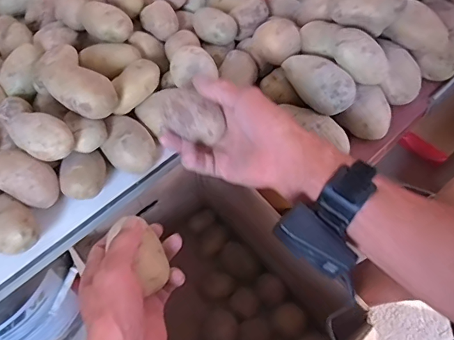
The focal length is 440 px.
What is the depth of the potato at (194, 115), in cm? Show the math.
Opposite edges: (164, 99), (223, 134)
Physical span ≈ 7.3 cm
Span in the image = √((223 − 164)² + (134 − 99)²) = 69 px
Distance = focal length × physical span / span in the image = 440 × 7.3 / 69 = 46.6 cm
